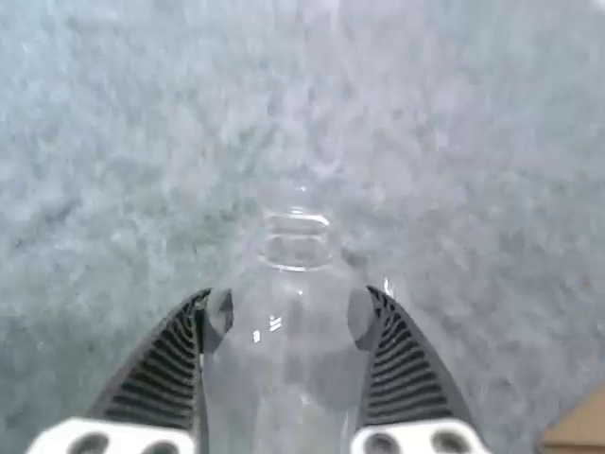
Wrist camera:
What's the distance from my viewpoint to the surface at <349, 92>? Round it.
That's 11 inches.

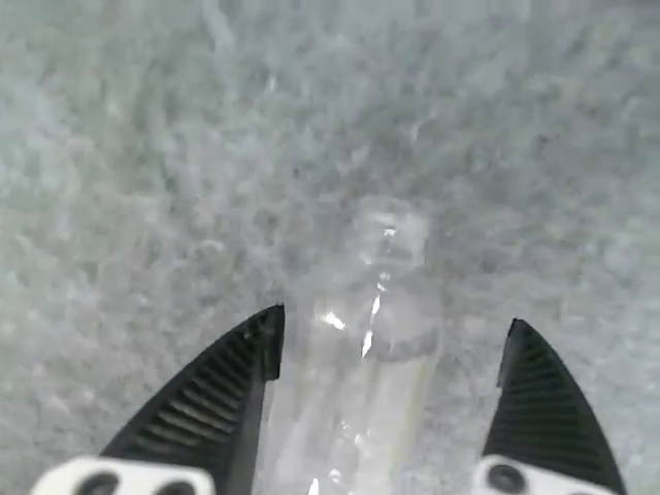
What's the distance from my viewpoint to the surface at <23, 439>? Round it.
That's 6 inches.

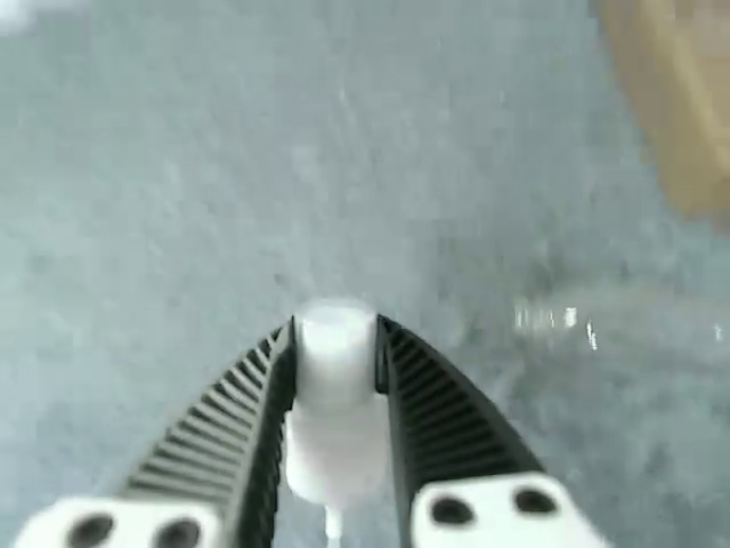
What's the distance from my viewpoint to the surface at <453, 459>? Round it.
That's 3 inches.

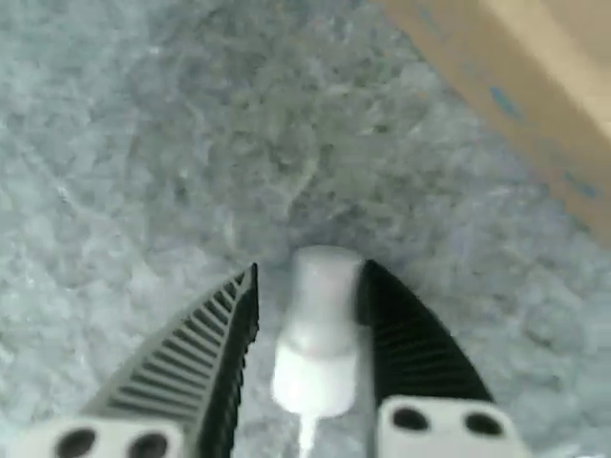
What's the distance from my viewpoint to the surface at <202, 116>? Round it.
That's 5 inches.

